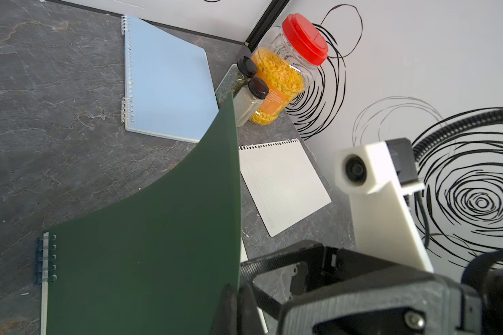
1. If the camera pans left, does the light blue notebook leave the frame later or earlier than whatever is at the centre right now?
Later
2. If the photo were cut vertically halfway between the corn-flake jar and the light blue notebook, would the corn-flake jar be on the right or left piece?
Right
